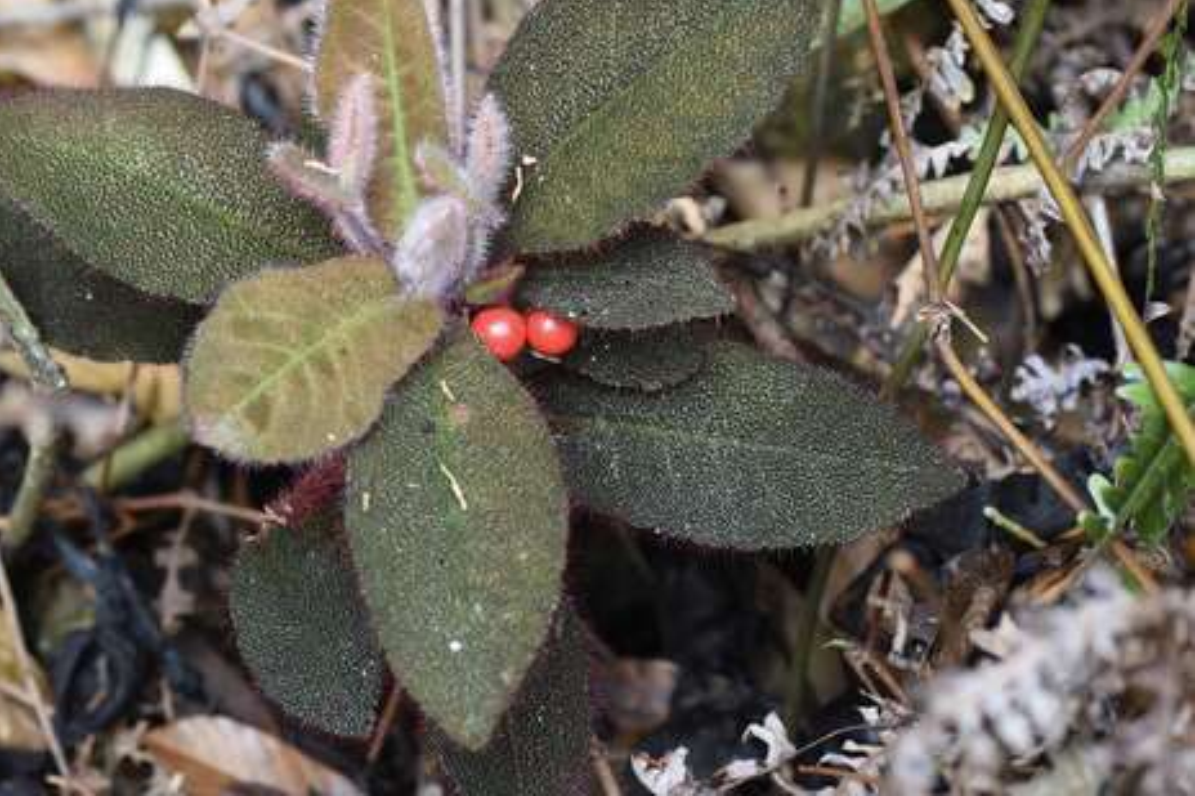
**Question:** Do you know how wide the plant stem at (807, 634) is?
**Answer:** 0.3 centimetres

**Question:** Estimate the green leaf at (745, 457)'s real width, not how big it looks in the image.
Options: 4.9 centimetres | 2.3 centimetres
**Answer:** 2.3 centimetres

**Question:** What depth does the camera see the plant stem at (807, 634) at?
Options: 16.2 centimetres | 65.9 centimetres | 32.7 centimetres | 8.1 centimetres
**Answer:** 32.7 centimetres

